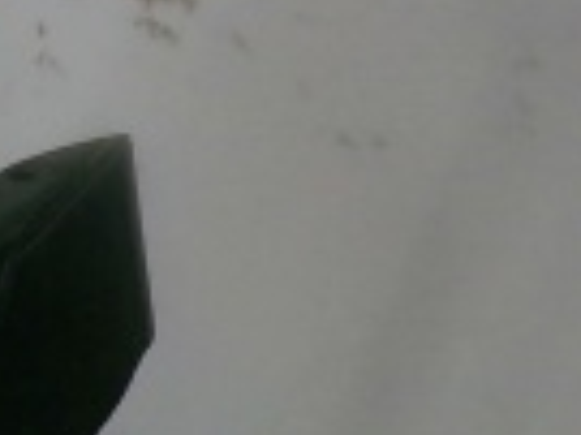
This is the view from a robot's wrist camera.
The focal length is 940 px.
What's the distance from my viewpoint to the surface at (152, 27) in m? Reply in plain English. Depth: 0.299 m.
Tell me the distance from the viewpoint to the surface at (402, 407). Report lengths in m. Reply in plain English. It's about 0.295 m away.
Tell me the distance from the camera to the surface at (415, 75). Report lengths in m. Reply in plain English. 0.280 m, roughly.
